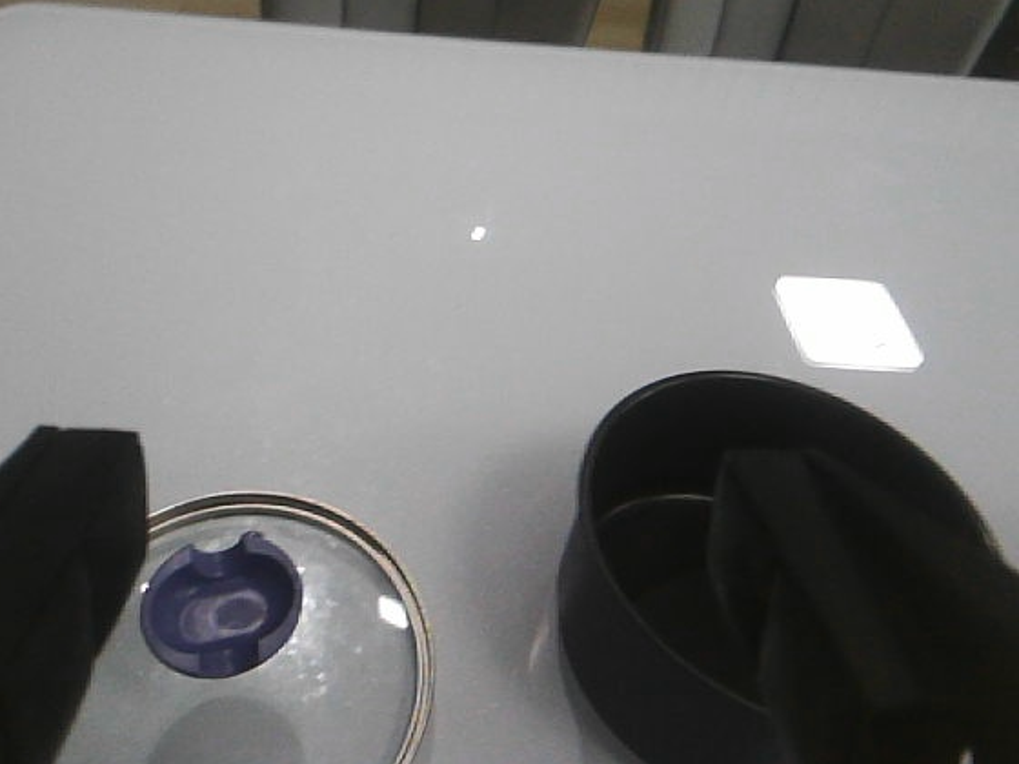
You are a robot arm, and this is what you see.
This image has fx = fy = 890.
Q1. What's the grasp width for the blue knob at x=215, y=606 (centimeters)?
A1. About 6.0 centimeters across.

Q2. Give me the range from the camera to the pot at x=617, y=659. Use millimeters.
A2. Estimated at 345 millimeters.

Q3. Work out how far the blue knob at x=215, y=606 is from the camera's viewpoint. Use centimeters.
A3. It's about 35.2 centimeters away.

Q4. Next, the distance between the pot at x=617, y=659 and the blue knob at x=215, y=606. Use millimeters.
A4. Roughly 157 millimeters in a straight line.

